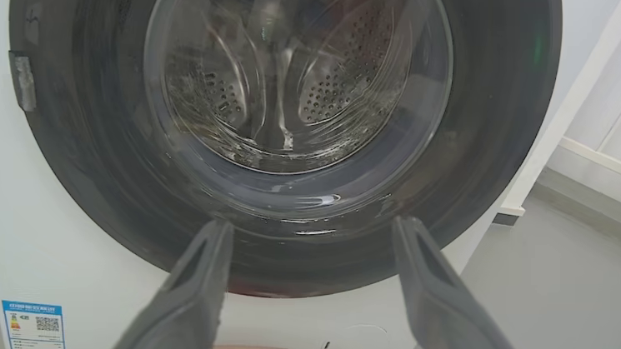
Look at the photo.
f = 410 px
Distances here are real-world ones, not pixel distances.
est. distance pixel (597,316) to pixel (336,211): 98.1 centimetres
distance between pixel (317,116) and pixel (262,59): 8.9 centimetres
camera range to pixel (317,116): 48.8 centimetres
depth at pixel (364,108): 48.4 centimetres
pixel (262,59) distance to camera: 44.5 centimetres
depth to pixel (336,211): 49.3 centimetres
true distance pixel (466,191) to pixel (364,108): 15.0 centimetres
